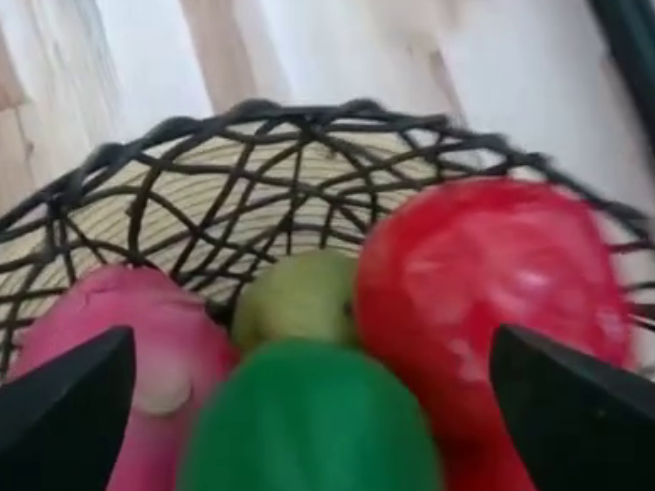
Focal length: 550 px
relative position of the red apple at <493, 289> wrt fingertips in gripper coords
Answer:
right: 4.5 cm; up: 0.3 cm; forward: 2.4 cm
